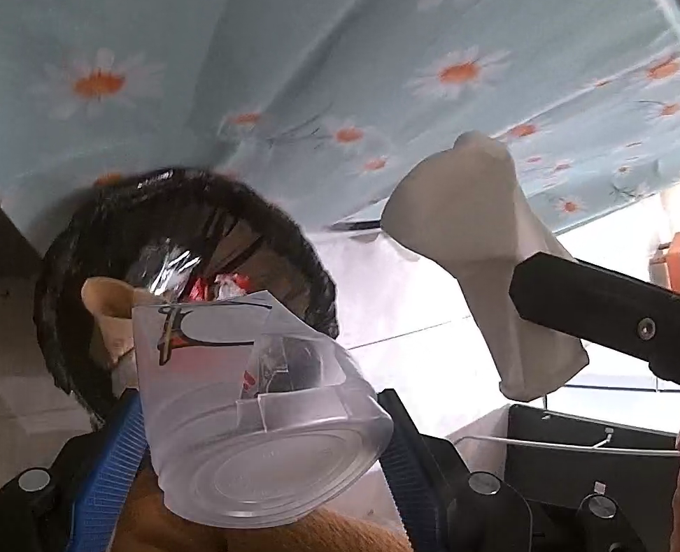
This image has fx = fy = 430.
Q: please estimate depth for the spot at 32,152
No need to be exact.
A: From the viewpoint of this photo, the spot at 32,152 is 0.18 m away.
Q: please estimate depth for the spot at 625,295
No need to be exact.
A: Seen from the camera, the spot at 625,295 lies at a depth of 0.09 m.
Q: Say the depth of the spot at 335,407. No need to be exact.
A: The camera is separated from the spot at 335,407 by 0.09 m.
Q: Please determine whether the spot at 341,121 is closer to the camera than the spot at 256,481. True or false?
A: false
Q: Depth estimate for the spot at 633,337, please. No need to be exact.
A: Looking through the camera, the spot at 633,337 is about 0.09 m away.
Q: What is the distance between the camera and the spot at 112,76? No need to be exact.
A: In camera coordinates, the spot at 112,76 has a depth of 0.15 m.
